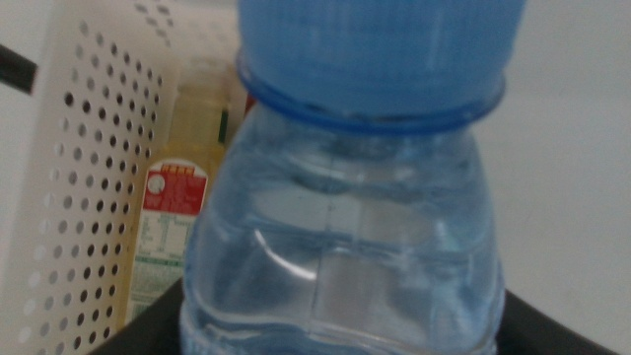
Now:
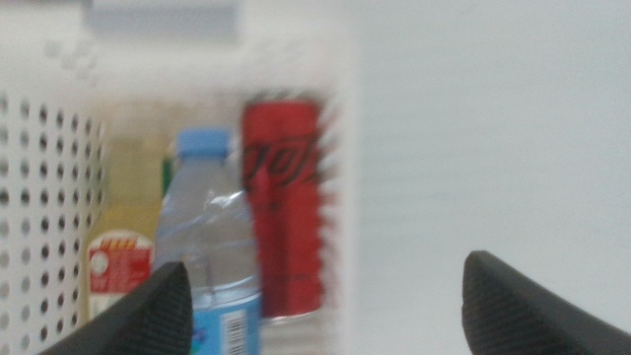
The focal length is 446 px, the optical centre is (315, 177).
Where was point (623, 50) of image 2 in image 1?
out of view
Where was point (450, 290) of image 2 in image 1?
hidden
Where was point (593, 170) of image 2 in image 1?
out of view
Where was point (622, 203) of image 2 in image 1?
out of view
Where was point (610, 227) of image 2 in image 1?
out of view
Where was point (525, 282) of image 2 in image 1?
on the gripper
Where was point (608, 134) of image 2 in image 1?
out of view
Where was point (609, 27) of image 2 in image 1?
out of view
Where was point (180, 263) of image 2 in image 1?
on the gripper
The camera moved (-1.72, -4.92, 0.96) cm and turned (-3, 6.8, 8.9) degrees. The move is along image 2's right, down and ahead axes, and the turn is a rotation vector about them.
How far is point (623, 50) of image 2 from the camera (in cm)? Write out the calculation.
In image 1: out of view, so can't triangulate
Estimated depth ~ 37.3 cm
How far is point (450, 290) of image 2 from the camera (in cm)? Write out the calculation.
In image 1: hidden, so can't triangulate
Estimated depth ~ 35.6 cm
